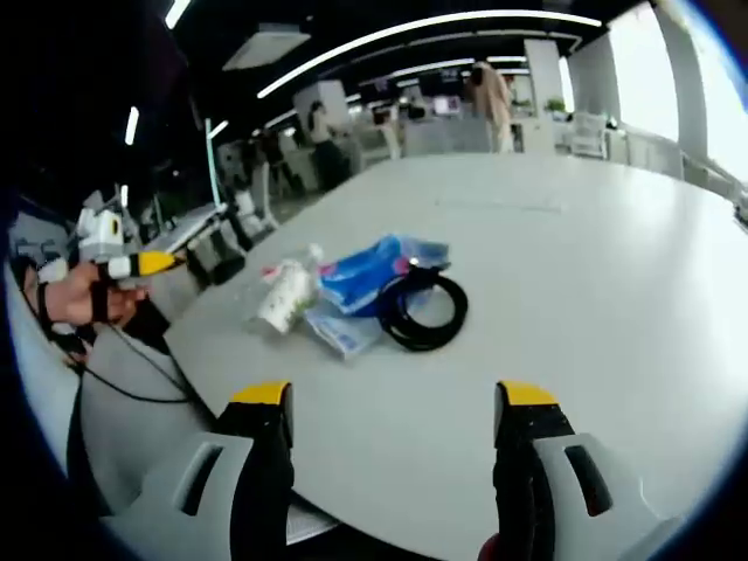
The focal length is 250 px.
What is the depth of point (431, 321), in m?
0.275
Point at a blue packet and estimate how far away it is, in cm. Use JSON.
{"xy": [352, 283], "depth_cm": 31.9}
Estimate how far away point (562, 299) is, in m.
0.244
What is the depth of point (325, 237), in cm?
53.6
